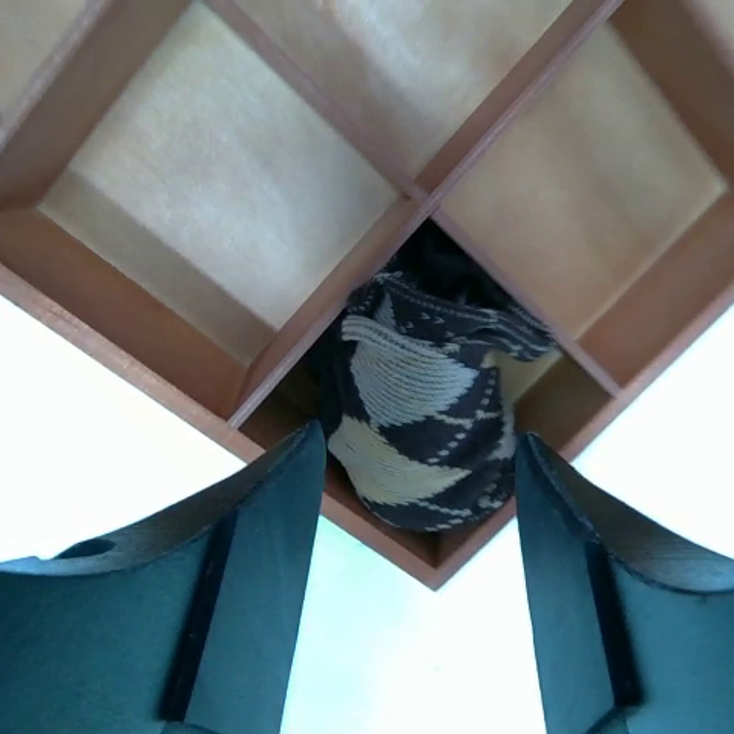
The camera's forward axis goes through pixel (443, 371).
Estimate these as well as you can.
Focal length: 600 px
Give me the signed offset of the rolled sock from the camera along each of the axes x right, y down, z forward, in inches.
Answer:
-0.3, 0.5, 6.5
